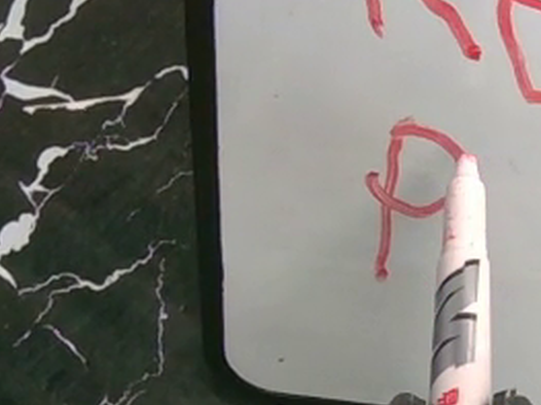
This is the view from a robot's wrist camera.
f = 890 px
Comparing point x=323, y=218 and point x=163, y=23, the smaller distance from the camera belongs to point x=323, y=218.
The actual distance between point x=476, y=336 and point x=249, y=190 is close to 86 mm.
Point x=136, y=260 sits 303 mm from the camera.
